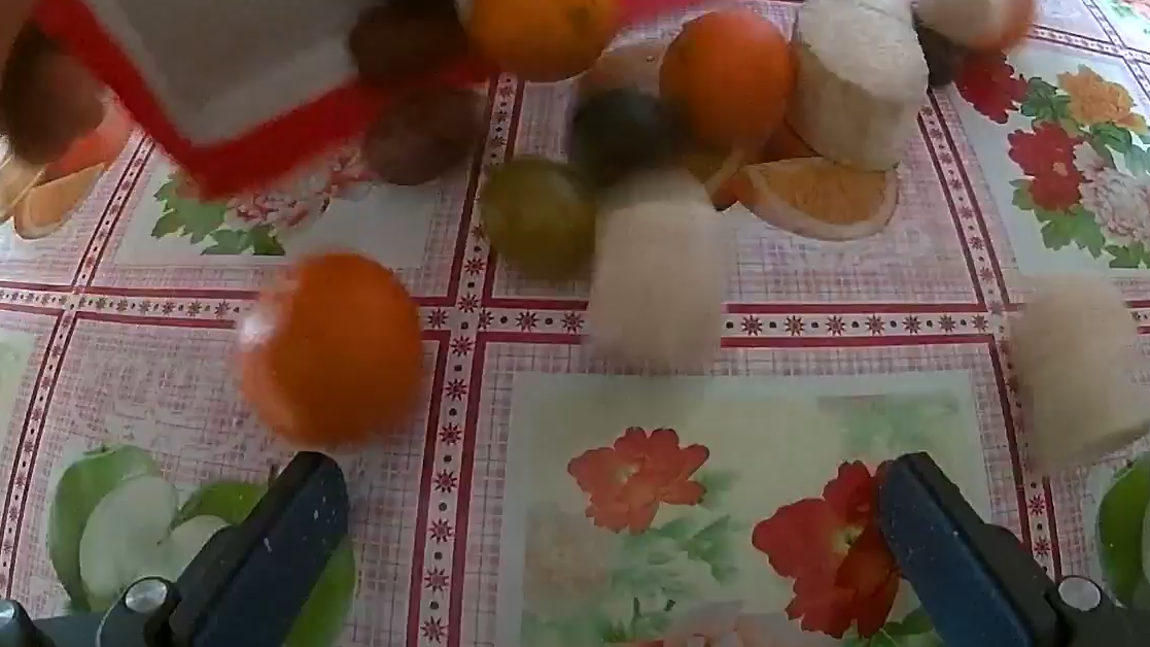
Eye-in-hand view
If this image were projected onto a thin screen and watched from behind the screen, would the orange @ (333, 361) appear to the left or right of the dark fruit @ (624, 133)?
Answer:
right
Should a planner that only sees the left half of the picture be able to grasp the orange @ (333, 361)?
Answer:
yes
